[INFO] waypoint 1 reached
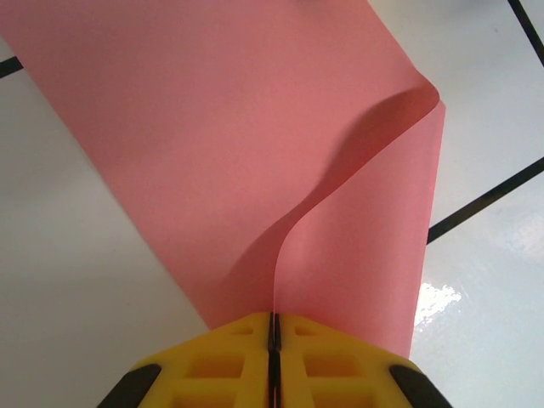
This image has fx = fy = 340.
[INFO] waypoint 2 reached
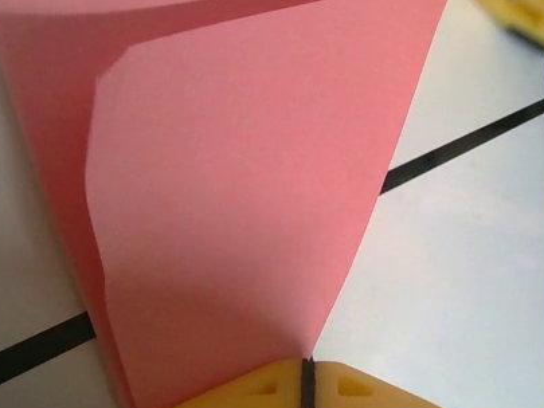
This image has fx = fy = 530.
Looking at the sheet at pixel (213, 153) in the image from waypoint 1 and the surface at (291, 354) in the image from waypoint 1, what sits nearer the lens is the surface at (291, 354) in the image from waypoint 1.
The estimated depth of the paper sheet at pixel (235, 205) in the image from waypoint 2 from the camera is 3 in.
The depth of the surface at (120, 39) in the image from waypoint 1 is 4 in.
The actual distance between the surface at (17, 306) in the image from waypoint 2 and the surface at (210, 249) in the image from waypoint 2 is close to 1 in.
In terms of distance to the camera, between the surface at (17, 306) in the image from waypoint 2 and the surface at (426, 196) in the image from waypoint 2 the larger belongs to the surface at (426, 196) in the image from waypoint 2.
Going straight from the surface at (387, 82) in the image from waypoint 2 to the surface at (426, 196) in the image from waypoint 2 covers 1 in.
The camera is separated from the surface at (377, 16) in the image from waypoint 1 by 4 in.
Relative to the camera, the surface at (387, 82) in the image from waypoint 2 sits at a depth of 4 in.
